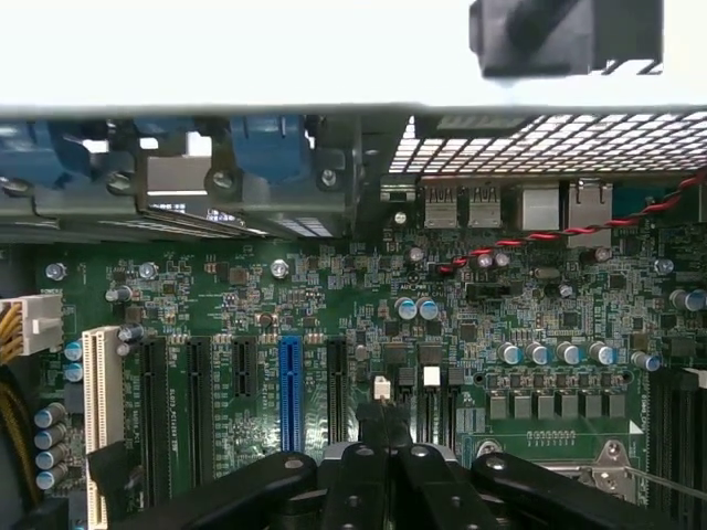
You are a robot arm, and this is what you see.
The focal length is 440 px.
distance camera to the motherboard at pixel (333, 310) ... 194 millimeters
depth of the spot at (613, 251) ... 193 millimeters
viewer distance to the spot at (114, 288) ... 186 millimeters
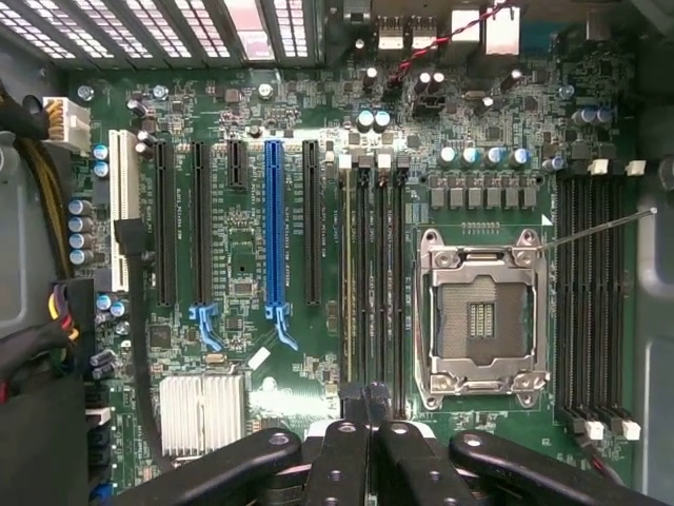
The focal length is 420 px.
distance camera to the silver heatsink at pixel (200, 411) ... 228 millimeters
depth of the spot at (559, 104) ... 236 millimeters
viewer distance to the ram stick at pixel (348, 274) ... 233 millimeters
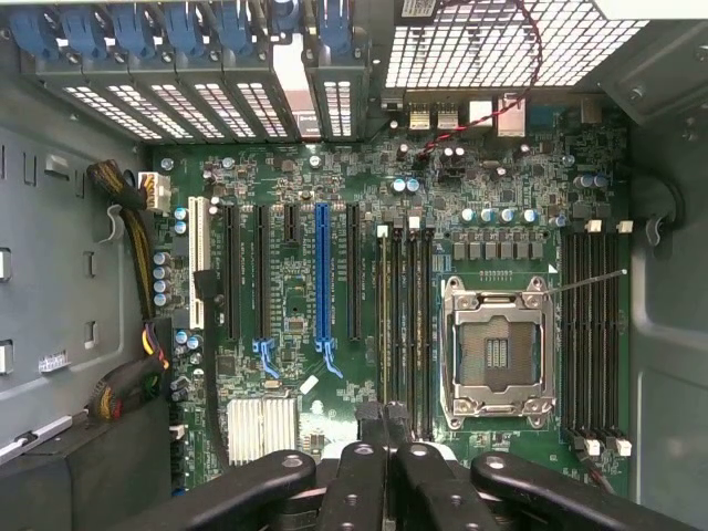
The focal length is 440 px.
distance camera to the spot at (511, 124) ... 264 millimeters
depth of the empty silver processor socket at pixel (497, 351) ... 292 millimeters
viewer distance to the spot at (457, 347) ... 291 millimeters
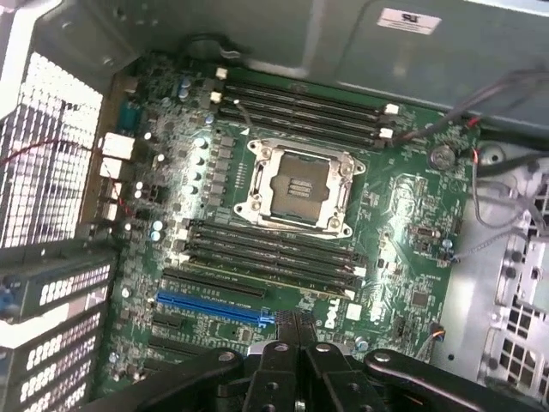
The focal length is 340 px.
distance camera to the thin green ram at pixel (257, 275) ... 293 millimeters
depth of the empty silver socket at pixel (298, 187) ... 291 millimeters
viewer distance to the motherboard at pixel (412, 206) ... 292 millimeters
